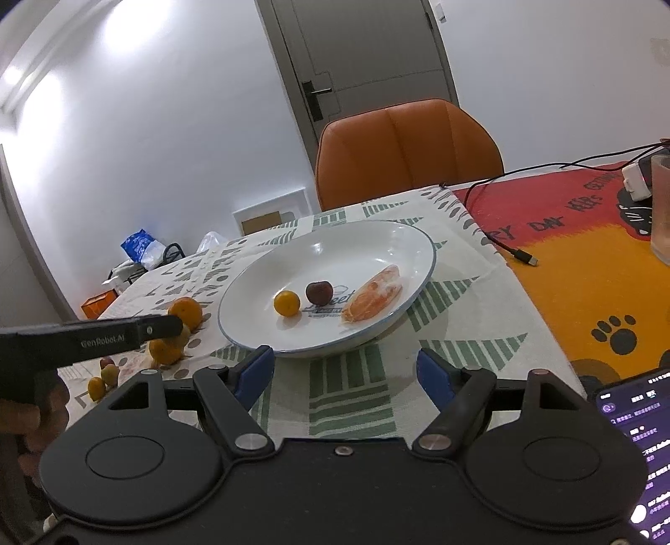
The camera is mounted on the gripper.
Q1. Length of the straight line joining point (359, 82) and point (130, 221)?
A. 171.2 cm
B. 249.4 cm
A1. A

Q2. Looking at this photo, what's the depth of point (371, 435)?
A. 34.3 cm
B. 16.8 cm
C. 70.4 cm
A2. B

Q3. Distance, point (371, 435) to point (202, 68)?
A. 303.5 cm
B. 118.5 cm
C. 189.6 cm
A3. C

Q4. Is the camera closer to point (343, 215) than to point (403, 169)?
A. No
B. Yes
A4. B

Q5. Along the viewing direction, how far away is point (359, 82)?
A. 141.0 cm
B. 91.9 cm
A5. A

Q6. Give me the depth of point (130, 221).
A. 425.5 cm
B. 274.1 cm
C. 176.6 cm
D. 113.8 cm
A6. C

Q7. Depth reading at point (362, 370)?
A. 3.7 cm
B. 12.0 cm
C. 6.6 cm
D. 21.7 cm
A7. D

